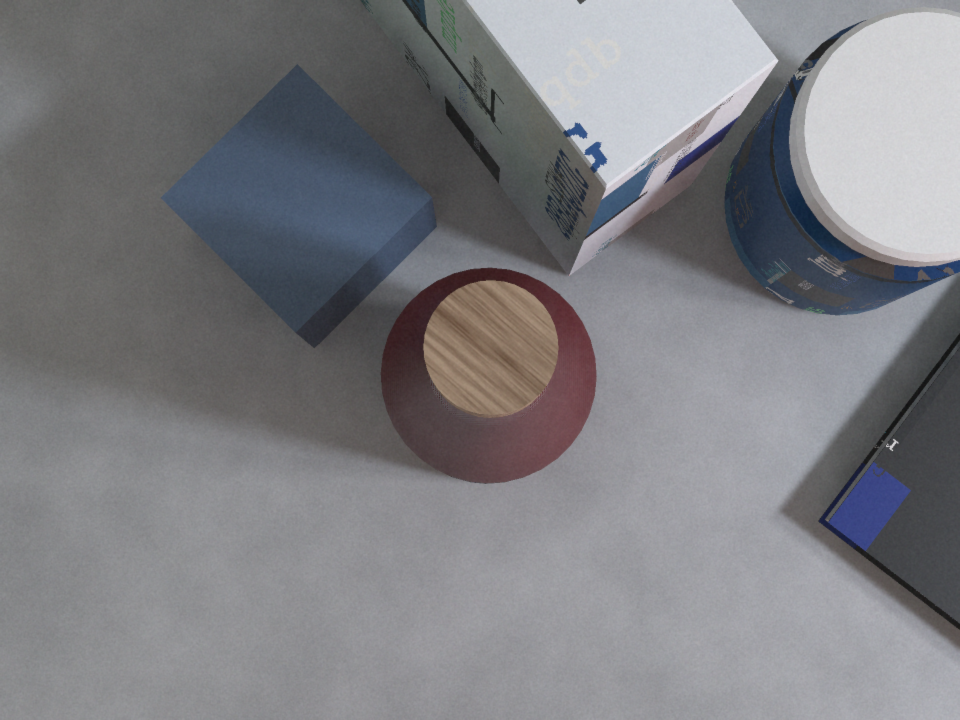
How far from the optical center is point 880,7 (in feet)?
2.012

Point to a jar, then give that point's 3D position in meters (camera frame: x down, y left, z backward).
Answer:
(856, 169), at (-0.055, -0.108, -0.480)

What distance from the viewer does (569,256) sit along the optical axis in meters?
0.569

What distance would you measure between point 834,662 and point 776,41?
0.739 ft

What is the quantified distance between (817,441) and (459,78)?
190mm

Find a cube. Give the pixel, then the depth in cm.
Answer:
(304, 206), 54.5 cm

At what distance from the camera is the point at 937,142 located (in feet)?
1.576

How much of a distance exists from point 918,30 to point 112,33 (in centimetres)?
29.2

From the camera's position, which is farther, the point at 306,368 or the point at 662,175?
the point at 306,368

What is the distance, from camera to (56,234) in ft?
1.991

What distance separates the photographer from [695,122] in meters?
0.429

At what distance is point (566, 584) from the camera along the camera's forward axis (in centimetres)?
59.8

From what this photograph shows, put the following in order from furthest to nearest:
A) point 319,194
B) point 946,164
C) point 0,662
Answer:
point 0,662 > point 319,194 > point 946,164

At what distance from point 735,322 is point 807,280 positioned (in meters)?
0.061

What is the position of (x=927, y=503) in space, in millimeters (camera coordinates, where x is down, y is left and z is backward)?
(50, -155, -582)

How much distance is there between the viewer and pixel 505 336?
0.372 m

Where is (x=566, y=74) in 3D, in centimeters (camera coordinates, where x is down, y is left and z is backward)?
(-7.3, -2.2, -42.9)

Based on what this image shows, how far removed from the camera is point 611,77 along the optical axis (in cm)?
42.9

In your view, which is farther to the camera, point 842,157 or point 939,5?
point 939,5
